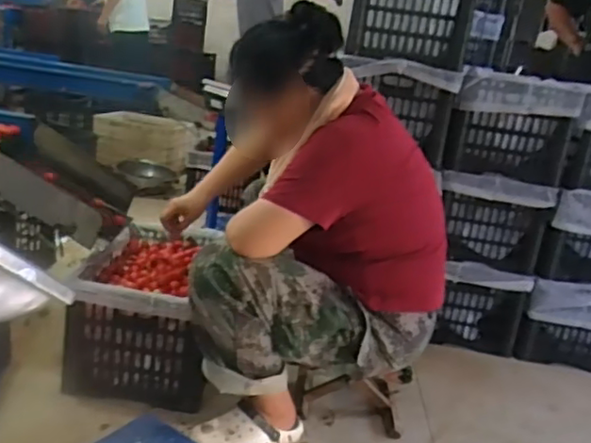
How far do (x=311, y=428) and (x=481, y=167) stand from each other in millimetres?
890

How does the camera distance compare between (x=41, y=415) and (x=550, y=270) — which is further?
(x=550, y=270)

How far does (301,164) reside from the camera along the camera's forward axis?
1.124 m

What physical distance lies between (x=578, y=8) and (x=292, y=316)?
1.756m

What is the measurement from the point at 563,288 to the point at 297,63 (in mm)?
1130

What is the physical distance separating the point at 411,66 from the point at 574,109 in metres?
0.449

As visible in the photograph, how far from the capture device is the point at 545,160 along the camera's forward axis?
1744 mm

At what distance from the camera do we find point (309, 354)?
1240 mm

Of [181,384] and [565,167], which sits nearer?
[181,384]

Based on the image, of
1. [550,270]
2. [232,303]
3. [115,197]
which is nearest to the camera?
[232,303]

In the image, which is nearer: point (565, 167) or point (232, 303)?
point (232, 303)

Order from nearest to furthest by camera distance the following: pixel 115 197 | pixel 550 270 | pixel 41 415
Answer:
pixel 41 415 < pixel 115 197 < pixel 550 270

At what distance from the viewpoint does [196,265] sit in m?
1.189

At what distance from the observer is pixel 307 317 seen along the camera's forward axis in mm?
1197

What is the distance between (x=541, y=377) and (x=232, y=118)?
1.156m

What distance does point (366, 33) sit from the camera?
1644 mm

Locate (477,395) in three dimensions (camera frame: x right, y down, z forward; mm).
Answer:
(481, 461, 1635)

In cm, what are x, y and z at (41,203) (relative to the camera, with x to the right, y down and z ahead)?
(-59.4, -4.3, 141.6)

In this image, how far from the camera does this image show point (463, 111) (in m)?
1.731

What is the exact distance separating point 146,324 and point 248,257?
34.9 cm

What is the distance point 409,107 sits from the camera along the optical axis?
1.699 metres

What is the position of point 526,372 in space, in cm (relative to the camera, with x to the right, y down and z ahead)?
(66.7, 43.7, 178.9)

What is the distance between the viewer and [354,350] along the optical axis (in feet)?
4.064
